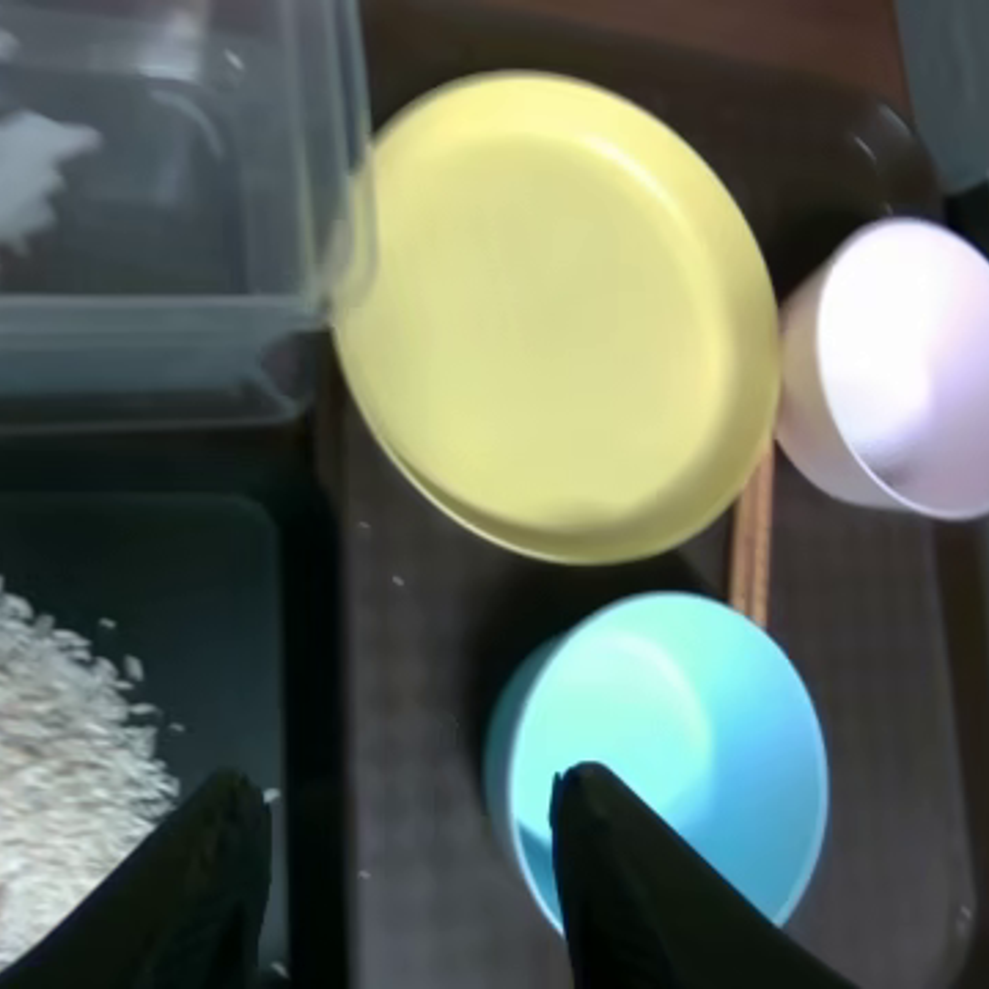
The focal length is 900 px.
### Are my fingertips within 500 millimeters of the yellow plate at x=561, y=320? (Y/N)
Y.

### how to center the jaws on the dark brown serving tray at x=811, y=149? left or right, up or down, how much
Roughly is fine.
In the plane perpendicular to the gripper's axis, the tool must move to align with the dark brown serving tray at x=811, y=149 by 188 millimeters right and 36 millimeters up.

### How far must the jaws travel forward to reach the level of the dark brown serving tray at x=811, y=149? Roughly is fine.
The approach-axis offset between the TCP and the dark brown serving tray at x=811, y=149 is 363 millimeters.

